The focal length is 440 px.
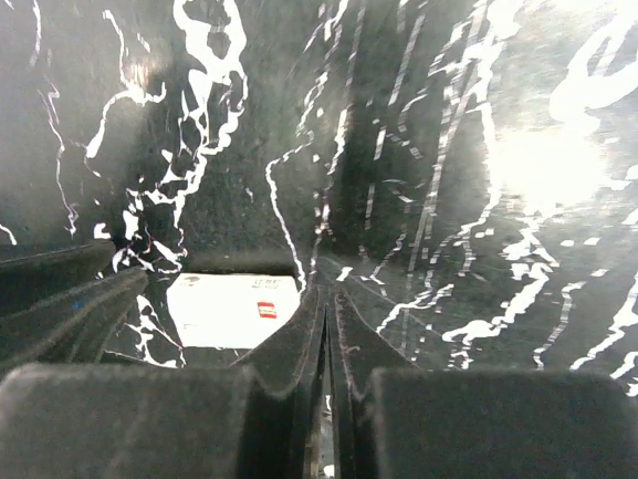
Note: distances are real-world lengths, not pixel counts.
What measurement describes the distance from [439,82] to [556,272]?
87 mm

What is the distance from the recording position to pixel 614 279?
0.16m

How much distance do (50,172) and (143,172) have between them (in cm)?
4.7

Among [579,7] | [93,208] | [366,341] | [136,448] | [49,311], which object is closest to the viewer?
[136,448]

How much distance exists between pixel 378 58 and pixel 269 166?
2.26 inches

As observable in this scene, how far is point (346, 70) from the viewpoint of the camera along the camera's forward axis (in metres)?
0.15

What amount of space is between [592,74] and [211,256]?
0.16m

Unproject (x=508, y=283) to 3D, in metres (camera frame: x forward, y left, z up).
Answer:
(0.172, -0.076, -0.018)

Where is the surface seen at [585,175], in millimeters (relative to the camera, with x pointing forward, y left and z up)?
(146, -92, 22)

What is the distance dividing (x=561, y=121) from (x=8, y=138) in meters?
0.22

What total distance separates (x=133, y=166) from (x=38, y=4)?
0.212ft

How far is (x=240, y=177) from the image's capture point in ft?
0.57

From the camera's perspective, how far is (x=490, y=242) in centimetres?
16.6

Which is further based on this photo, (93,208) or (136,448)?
(93,208)

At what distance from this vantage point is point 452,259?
17.3 centimetres

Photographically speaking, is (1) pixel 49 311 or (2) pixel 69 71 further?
(2) pixel 69 71

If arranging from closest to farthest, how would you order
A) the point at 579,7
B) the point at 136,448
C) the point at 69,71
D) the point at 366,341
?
the point at 136,448, the point at 366,341, the point at 579,7, the point at 69,71

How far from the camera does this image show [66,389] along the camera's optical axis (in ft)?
0.11

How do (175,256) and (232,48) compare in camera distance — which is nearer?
(232,48)

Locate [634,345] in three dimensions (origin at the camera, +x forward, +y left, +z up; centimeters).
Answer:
(17.3, -13.0, -4.4)

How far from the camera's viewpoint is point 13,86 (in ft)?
0.58

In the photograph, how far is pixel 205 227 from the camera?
0.627 ft

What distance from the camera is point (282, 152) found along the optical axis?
0.17 m
